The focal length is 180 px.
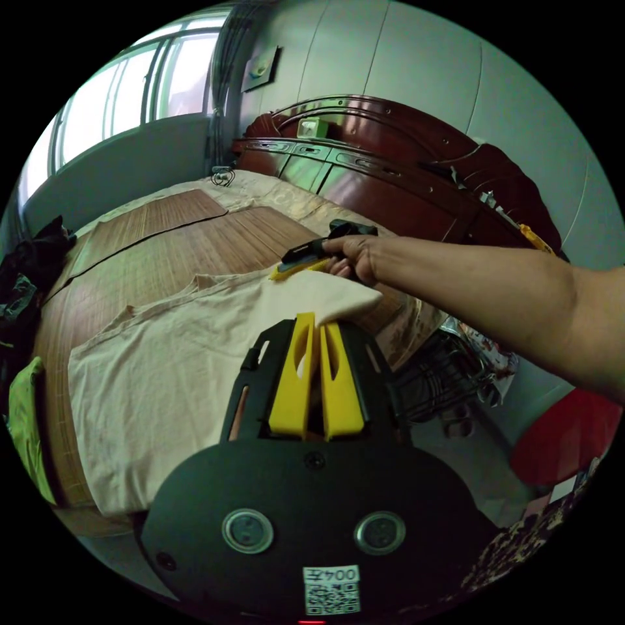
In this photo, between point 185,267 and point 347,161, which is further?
point 347,161

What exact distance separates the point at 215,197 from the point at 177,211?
0.338 metres

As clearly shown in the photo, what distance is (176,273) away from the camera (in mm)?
566

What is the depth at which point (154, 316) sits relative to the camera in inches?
16.66

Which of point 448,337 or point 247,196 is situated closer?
point 448,337

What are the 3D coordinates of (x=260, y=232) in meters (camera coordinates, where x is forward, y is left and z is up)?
(0.844, 0.280, 0.442)

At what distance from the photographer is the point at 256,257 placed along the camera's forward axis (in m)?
0.703

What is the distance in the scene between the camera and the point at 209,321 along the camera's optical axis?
0.459 metres

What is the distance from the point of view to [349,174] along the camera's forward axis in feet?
2.976

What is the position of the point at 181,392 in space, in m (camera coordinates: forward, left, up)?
(0.330, 0.303, -0.162)

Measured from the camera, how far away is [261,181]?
1216 millimetres

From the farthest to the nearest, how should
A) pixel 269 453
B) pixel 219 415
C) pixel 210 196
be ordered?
pixel 210 196 > pixel 219 415 > pixel 269 453

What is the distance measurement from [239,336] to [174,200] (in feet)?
4.933

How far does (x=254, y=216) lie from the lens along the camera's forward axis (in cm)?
95.4

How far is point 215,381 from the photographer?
0.368 metres

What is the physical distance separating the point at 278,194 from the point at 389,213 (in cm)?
77.6

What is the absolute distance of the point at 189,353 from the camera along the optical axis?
391 millimetres

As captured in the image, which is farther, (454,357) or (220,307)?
(454,357)

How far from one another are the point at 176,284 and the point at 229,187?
1.351 metres

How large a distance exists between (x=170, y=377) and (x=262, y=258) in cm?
54.2

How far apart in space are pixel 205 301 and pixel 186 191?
155.9 centimetres

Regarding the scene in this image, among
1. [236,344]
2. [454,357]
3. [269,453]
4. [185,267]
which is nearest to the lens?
[269,453]

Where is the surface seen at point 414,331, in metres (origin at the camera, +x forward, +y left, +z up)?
(0.681, -0.395, -0.044)
